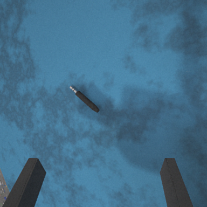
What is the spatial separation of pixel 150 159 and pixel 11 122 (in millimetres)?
241

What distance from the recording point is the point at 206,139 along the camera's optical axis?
0.15 m

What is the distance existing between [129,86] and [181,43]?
6.9cm

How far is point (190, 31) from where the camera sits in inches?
5.78

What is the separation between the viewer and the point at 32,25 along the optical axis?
245 millimetres

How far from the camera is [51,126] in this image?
243 millimetres

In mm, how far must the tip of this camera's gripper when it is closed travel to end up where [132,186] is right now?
102

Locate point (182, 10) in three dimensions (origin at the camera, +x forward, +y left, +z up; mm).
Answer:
(149, -78, 91)

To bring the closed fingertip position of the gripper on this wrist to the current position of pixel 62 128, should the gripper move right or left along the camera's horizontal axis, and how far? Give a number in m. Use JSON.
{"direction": "left", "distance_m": 0.058}

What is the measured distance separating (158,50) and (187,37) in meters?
0.03

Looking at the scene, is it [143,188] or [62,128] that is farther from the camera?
[62,128]

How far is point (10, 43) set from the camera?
0.27m

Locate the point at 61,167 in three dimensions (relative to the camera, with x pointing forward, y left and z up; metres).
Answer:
(0.240, 0.061, -0.096)

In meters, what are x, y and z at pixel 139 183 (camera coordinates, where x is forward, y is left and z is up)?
(0.184, -0.043, -0.095)

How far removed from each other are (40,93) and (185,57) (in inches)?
8.03

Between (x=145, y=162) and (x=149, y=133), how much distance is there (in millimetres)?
35

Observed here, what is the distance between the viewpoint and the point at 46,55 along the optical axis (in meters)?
0.24

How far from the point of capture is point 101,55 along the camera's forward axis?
19.5 cm

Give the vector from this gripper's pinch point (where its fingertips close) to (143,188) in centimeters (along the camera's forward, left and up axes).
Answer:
(7.1, -4.8, -5.6)

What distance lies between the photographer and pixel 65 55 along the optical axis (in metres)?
0.22

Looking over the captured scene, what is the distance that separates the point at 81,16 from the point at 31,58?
0.339ft

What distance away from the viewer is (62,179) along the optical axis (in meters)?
0.24
